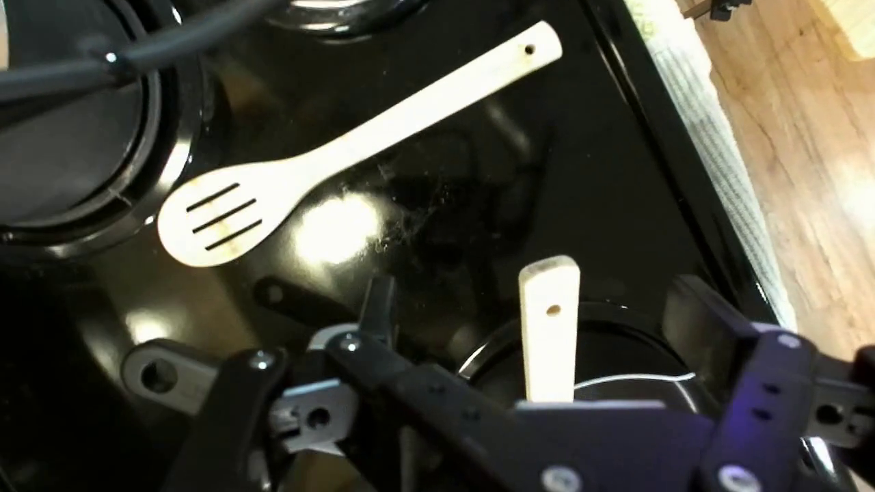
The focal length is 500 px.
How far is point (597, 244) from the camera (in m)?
0.362
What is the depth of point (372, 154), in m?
0.341
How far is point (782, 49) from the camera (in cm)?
127.2
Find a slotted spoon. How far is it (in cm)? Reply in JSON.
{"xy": [304, 171], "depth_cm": 34.0}
